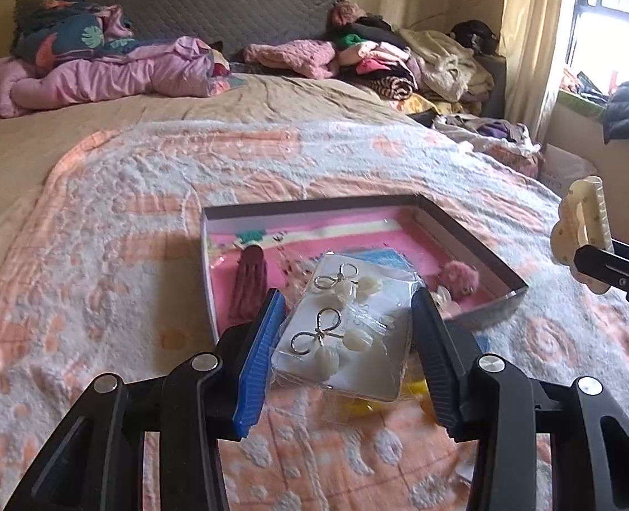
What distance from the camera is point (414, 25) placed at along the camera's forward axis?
2.087m

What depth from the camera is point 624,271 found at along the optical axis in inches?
5.41

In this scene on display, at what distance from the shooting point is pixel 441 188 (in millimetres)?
585

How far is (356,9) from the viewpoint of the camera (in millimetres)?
1704

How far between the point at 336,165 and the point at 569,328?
48.8 cm

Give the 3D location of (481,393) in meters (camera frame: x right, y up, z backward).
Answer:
(0.037, -0.032, -0.067)

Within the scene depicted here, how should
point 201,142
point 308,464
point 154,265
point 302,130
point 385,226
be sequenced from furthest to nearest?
1. point 302,130
2. point 201,142
3. point 385,226
4. point 154,265
5. point 308,464

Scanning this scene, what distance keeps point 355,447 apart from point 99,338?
23.1cm

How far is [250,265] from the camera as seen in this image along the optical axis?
33.7 cm

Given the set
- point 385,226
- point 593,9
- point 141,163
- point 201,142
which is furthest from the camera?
point 593,9

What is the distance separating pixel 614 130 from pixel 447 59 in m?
0.966

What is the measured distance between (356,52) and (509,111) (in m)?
0.958

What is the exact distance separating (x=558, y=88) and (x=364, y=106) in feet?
4.210

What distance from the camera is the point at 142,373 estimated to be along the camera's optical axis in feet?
0.775

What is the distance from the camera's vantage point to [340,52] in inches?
64.80

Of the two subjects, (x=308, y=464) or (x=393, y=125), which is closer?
(x=308, y=464)

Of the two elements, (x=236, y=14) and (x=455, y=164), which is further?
(x=236, y=14)

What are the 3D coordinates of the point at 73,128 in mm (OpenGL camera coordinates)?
(-713, 337, -768)

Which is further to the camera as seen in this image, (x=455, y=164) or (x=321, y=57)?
(x=321, y=57)

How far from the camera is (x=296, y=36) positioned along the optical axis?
1.770 meters

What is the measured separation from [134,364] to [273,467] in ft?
0.445

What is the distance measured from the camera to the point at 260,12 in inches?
65.19

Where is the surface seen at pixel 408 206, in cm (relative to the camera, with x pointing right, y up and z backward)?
(13.4, 7.0, -47.6)
